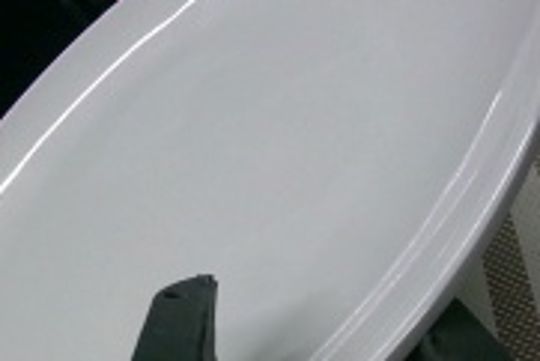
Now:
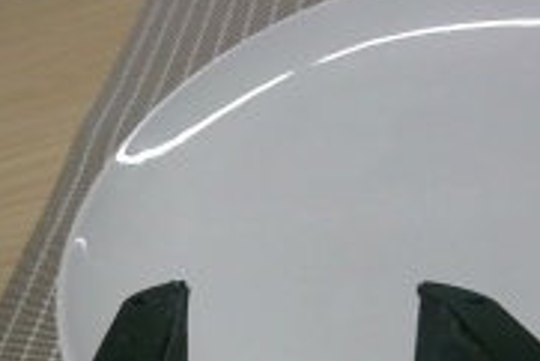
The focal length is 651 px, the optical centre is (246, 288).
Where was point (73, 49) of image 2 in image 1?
hidden
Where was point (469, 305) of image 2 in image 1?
on the gripper
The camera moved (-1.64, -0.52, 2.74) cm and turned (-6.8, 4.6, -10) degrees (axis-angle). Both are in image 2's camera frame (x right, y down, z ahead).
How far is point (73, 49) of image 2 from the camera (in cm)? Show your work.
Match in image 1: hidden, so can't triangulate
Depth by eye ≈ 36.7 cm
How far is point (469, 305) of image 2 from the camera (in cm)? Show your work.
Match in image 1: it moves with the camera, so can't triangulate
Depth by eye ≈ 8.8 cm
